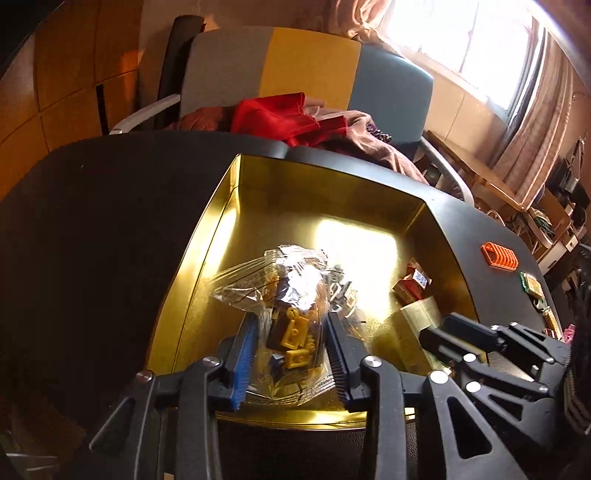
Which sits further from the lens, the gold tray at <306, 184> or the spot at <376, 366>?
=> The gold tray at <306, 184>
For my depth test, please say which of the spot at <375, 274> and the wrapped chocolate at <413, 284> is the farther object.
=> The spot at <375, 274>
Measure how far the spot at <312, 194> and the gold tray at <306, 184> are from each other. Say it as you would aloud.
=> Eighteen millimetres
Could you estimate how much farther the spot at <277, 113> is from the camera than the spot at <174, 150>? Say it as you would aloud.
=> Two hundred eighty-two millimetres
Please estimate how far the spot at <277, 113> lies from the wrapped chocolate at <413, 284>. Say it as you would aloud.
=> Six hundred ninety-eight millimetres
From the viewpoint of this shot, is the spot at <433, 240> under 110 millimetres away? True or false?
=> False
